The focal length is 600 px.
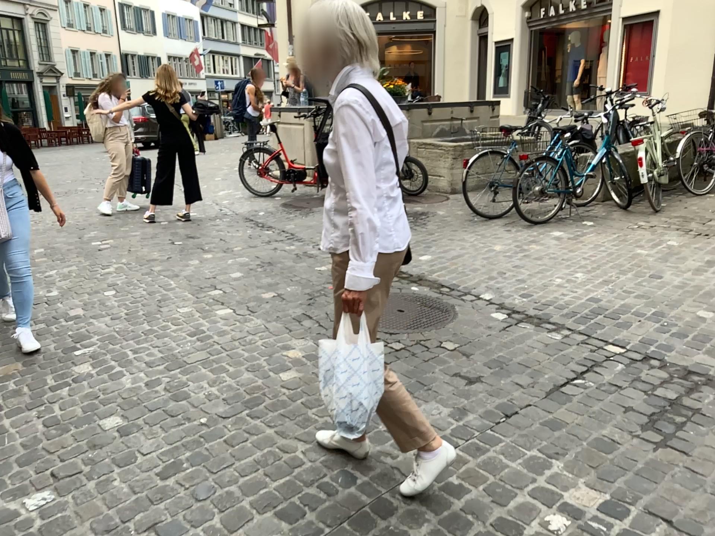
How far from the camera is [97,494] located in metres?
2.17

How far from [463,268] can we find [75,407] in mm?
2934

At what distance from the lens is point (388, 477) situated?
215 centimetres

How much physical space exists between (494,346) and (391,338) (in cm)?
57

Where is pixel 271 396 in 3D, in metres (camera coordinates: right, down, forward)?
(-0.37, 0.60, 2.78)

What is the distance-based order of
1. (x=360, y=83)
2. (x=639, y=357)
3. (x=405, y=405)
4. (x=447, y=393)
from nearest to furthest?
1. (x=360, y=83)
2. (x=405, y=405)
3. (x=447, y=393)
4. (x=639, y=357)

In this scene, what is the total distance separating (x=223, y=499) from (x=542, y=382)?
5.21 feet

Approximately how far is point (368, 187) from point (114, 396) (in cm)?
182

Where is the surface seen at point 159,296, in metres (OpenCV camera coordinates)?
(-1.36, 0.20, 4.23)

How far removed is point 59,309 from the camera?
406 centimetres

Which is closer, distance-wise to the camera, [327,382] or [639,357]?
[327,382]

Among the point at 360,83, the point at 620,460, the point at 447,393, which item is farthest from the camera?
the point at 447,393

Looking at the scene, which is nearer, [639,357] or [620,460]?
[620,460]

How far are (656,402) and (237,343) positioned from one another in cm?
214

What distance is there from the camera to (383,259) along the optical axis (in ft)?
6.16

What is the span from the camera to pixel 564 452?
7.52 feet

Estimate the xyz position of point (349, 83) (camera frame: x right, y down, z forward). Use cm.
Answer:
(-1, -54, 174)

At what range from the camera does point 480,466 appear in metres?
2.21

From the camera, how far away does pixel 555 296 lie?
402 centimetres

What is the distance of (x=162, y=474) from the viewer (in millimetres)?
2252

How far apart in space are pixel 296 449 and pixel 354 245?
997 mm

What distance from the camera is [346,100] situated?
68.2 inches
